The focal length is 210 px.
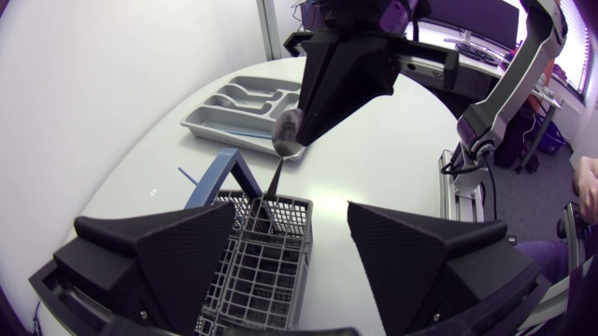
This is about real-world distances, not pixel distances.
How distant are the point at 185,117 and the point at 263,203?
0.430 meters

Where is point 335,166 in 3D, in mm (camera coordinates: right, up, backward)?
(95, -30, -431)

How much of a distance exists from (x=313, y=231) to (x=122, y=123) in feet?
2.246

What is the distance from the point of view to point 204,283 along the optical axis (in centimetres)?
6.8

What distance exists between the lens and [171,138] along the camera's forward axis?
0.585 meters

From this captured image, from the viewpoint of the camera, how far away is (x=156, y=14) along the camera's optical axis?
534 millimetres

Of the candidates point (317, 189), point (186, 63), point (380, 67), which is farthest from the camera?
point (186, 63)

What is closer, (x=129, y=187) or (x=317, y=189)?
(x=317, y=189)

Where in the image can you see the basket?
(266, 252)

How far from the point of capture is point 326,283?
0.273 meters

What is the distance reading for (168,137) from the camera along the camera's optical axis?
23.36 inches

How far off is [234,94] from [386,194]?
54.6 cm

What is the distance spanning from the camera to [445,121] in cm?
48.5

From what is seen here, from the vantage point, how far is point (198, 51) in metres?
0.783

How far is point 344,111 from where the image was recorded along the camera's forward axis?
0.487 ft

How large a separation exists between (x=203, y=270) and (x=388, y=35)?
169 millimetres

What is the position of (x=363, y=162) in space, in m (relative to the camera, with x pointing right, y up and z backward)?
(0.155, -0.023, -0.427)

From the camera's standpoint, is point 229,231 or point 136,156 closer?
point 229,231
